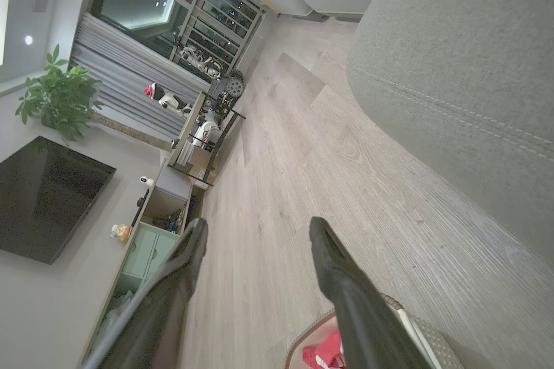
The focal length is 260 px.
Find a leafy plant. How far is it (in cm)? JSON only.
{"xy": [59, 97], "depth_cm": 312.7}
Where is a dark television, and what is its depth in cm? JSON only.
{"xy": [25, 200], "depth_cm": 198.8}
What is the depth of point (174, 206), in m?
2.42
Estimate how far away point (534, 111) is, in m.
0.16
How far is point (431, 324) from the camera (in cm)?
46.4
